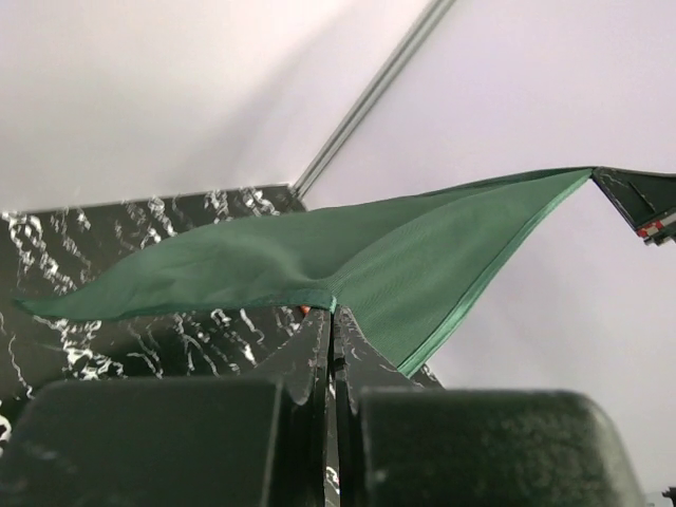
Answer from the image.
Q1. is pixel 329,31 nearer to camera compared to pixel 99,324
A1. nope

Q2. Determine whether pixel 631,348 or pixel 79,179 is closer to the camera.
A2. pixel 79,179

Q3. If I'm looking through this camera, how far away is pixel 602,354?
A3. 77.1 cm

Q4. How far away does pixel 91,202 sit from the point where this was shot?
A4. 67.5 cm

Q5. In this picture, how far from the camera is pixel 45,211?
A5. 62.4 cm

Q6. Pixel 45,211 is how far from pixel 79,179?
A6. 7.4 cm

